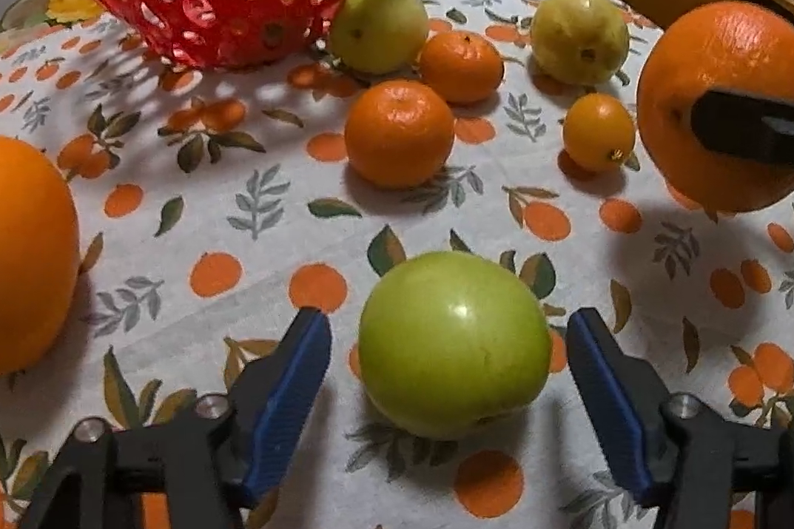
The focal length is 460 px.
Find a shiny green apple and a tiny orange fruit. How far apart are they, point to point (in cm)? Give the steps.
Shiny green apple: pixel (454, 341), depth ≈ 9.7 cm
Tiny orange fruit: pixel (599, 132), depth ≈ 19.2 cm
Offset in the image plane ≈ 8.9 cm
Depth offset = 19.2 − 9.7 = 9.5 cm
Straight-line distance = √(offset in the image plane² + depth offset²) = √(8.9² + 9.5²) = 13.0 cm
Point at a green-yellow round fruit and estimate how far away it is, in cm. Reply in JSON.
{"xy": [380, 27], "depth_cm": 21.3}
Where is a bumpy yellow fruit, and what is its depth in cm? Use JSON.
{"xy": [579, 35], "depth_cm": 22.7}
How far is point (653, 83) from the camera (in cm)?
13.3
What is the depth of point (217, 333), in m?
0.134
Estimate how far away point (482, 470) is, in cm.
11.7
